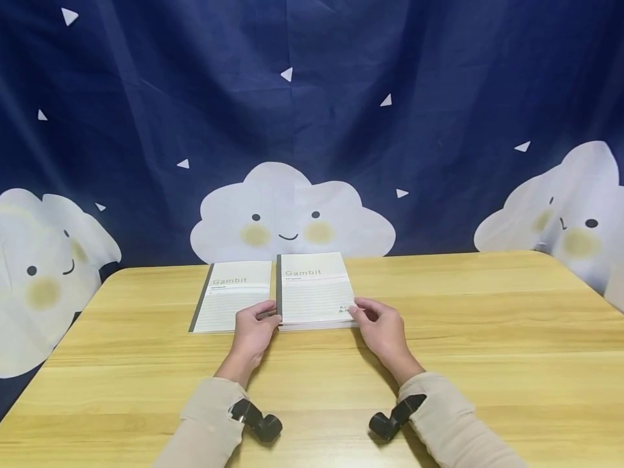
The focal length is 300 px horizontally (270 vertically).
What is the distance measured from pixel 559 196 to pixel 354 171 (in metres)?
0.434

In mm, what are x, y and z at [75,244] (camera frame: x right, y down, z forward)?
(-506, 25, 610)

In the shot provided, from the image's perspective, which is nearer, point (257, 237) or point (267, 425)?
point (267, 425)

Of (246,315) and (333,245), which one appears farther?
(333,245)

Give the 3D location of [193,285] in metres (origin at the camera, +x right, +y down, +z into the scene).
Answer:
(-0.256, 0.123, 0.635)

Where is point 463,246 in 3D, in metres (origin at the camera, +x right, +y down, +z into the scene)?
(0.337, 0.030, 0.718)

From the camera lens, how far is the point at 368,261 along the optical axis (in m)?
0.688

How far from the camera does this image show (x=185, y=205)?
624mm

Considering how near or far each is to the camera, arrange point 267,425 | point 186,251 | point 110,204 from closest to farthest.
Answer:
point 267,425 < point 110,204 < point 186,251

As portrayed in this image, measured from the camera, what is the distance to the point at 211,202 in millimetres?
624

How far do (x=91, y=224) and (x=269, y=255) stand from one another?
1.368 feet

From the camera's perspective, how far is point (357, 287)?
59.8 cm

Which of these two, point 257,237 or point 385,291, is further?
point 257,237

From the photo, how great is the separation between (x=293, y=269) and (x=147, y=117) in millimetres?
421

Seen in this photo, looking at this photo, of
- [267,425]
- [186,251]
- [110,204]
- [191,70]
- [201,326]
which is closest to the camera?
[267,425]

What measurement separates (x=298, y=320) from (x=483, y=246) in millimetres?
465

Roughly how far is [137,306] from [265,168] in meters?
0.402

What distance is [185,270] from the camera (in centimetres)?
68.2

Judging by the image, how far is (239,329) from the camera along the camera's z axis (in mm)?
461

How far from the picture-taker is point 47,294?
501 millimetres

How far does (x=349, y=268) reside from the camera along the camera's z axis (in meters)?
0.651

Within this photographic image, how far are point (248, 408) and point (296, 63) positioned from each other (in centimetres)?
55.7

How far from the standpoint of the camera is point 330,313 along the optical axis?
547 millimetres
